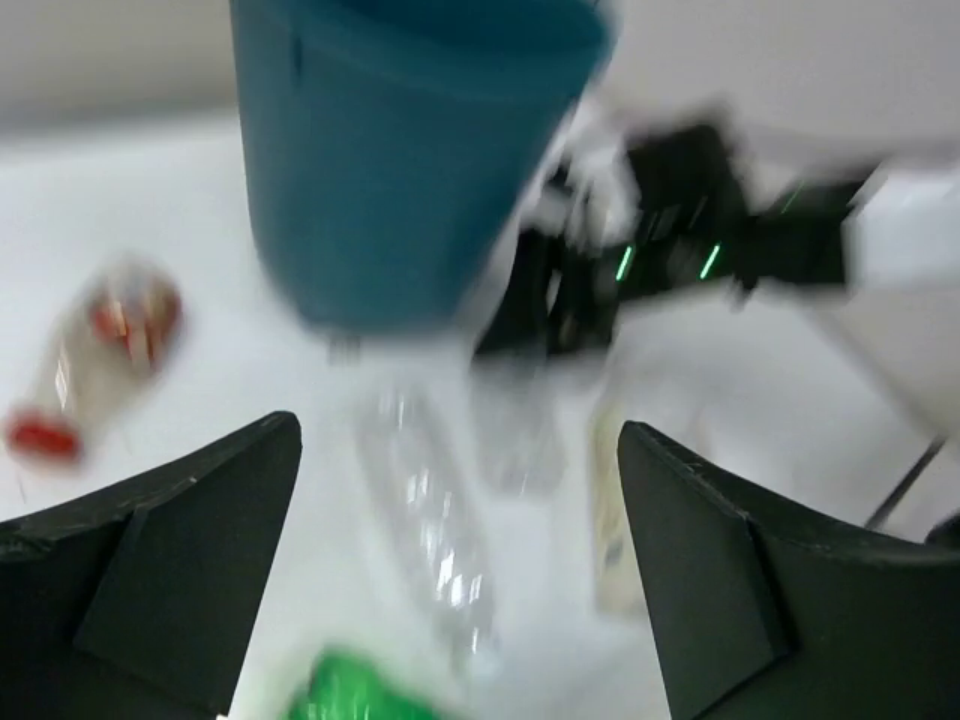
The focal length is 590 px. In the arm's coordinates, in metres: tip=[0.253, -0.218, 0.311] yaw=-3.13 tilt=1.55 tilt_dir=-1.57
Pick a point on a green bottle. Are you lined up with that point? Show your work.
Green bottle: pixel (354, 690)
Spot straight below the gripper: (337, 651)
Gap right in the picture ~ 0.011 m
Gap up in the picture ~ -0.021 m
Picture right, in the arm's axes = (cos(yaw), sin(yaw)) = (cos(-3.13), sin(-3.13)) = (-1.000, -0.012)
Picture up, in the arm's axes = (-sin(yaw), cos(yaw)) = (0.012, -1.000)
Move = gap right * picture right + gap up * picture up = 0.011 * (-1.000, -0.012) + (-0.021) * (0.012, -1.000) = (-0.011, 0.021) m
New position = tip + move = (0.253, -0.218) + (-0.011, 0.021) = (0.242, -0.197) m
Length of the move = sqrt((-0.011)**2 + 0.021**2) = 0.024 m
Lined up (within 0.02 m)? 0.024 >= 0.02, so no
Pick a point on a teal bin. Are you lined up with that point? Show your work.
Teal bin: pixel (404, 150)
Spot straight below the gripper: (337, 651)
Gap right in the picture ~ -0.018 m (measured in the arm's xy plane; from this camera angle, the point appears right of the landing spot)
Gap up in the picture ~ 0.218 m
Picture right, in the arm's axes = (cos(yaw), sin(yaw)) = (cos(-3.13), sin(-3.13)) = (-1.000, -0.012)
Picture up, in the arm's axes = (-sin(yaw), cos(yaw)) = (0.012, -1.000)
Move = gap right * picture right + gap up * picture up = -0.018 * (-1.000, -0.012) + 0.218 * (0.012, -1.000) = (0.021, -0.218) m
New position = tip + move = (0.253, -0.218) + (0.021, -0.218) = (0.274, -0.436) m
Length of the move = sqrt(0.021**2 + (-0.218)**2) = 0.219 m
Lined up (within 0.02 m)? 0.219 >= 0.02, so no
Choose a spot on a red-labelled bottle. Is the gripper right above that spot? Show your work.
Red-labelled bottle: pixel (107, 345)
Spot straight below the gripper: (337, 651)
Gap right in the picture ~ -0.188 m
Gap up in the picture ~ 0.183 m
Picture right, in the arm's axes = (cos(yaw), sin(yaw)) = (cos(-3.13), sin(-3.13)) = (-1.000, -0.012)
Picture up, in the arm's axes = (-sin(yaw), cos(yaw)) = (0.012, -1.000)
Move = gap right * picture right + gap up * picture up = -0.188 * (-1.000, -0.012) + 0.183 * (0.012, -1.000) = (0.190, -0.181) m
New position = tip + move = (0.253, -0.218) + (0.190, -0.181) = (0.443, -0.399) m
Length of the move = sqrt(0.190**2 + (-0.181)**2) = 0.262 m
Lined up (within 0.02 m)? 0.262 >= 0.02, so no
